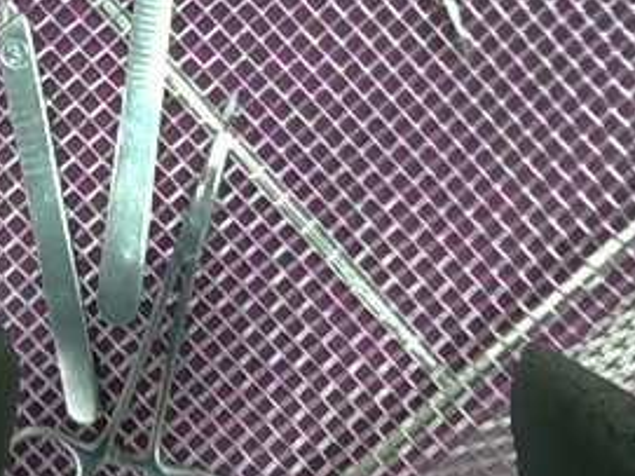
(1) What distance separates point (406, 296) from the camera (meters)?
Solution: 0.242
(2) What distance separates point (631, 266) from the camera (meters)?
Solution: 0.246
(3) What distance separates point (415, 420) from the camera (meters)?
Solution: 0.245
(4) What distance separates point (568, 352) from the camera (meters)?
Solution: 0.242
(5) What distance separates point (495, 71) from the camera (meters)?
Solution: 0.238
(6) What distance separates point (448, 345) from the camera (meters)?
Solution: 0.246
